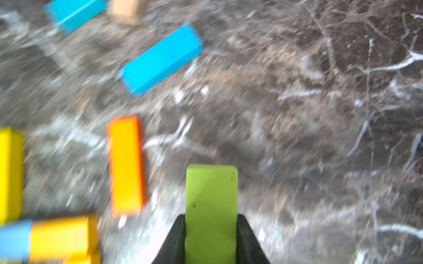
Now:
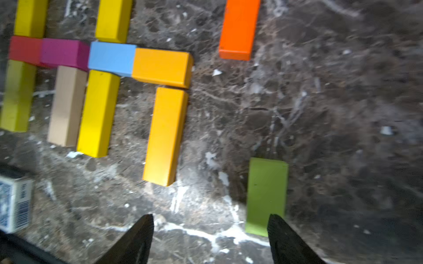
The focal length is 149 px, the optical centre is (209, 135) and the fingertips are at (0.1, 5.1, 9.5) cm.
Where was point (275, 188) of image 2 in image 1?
out of view
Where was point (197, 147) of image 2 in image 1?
out of view
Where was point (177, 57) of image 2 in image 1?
[77, 226]
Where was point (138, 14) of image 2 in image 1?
[31, 184]
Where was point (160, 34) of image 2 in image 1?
[58, 198]
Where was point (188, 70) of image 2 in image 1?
[92, 232]
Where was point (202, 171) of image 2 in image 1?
out of view
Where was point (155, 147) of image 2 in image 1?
out of view
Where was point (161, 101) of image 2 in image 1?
out of view
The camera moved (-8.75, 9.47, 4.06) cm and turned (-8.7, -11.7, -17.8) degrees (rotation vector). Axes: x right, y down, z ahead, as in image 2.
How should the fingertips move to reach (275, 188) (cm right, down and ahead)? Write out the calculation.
In image 1: out of view, so can't triangulate
Depth by eye ≈ 12.5 cm
Right of the camera ≈ 5.6 cm
Down from the camera ≈ 4.2 cm
From the fingertips = (right, down, depth) - fingertips = (5.6, 4.2, 12.5) - (0.1, 5.1, 9.5) = (5.5, -0.9, 3.0) cm
Would closing now pinch that exact spot? no
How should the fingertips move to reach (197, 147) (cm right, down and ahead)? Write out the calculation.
In image 1: out of view, so can't triangulate
Depth by eye ≈ 15.6 cm
Right of the camera = (x - centre x) × depth / focal length = (197 - 209) × 15.6 / 149 = -1.3 cm
Down from the camera = (y - centre y) × depth / focal length = (147 - 135) × 15.6 / 149 = 1.3 cm
From the fingertips = (right, down, depth) - fingertips = (-1.3, 1.3, 15.6) - (0.1, 5.1, 9.5) = (-1.4, -3.8, 6.1) cm
Would closing now pinch that exact spot? no
